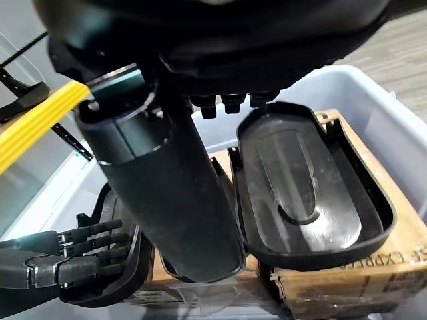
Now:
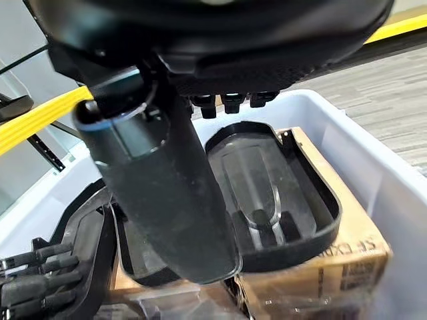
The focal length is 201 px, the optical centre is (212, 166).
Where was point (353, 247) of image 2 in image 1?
[406, 257]
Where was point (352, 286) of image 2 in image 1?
[396, 288]
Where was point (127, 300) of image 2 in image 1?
[165, 288]
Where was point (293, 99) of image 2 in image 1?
[330, 76]
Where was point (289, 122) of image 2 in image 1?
[326, 102]
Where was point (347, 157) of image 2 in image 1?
[399, 150]
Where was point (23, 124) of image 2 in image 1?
[43, 115]
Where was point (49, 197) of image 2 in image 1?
[80, 191]
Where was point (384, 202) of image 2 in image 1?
out of view
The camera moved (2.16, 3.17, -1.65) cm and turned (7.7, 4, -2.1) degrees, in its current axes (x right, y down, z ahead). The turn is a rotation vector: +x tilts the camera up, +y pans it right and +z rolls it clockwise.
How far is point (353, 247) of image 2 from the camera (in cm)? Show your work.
In image 1: (406, 257)
Lens distortion: small
Without the rotation = (406, 257) rotated by (-7.7, -4, 2.1) degrees = (389, 292)
Shift in y = 292 - 247 = 45 px
Pixels from centre = 292 - 166 = 126 px
Depth = (focal length * move down - pixels from centre * move ahead) / shift = (201 * 3.17 - 126 * (-1.65)) / 45 = (637.17 - (-207.9)) / 45 = 845.07 / 45 = 18.8 cm
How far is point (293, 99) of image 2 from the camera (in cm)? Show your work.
In image 1: (330, 76)
Lens distortion: small
Without the rotation = (330, 76) rotated by (-7.7, -4, 2.1) degrees = (309, 113)
Shift in x = 309 - 293 = 16 px
Pixels from centre = 309 - 212 = 97 px
Depth = (focal length * move right - pixels from centre * move ahead) / shift = (201 * 2.16 - 97 * (-1.65)) / 16 = (434.16 - (-160.05)) / 16 = 594.21 / 16 = 37.1 cm
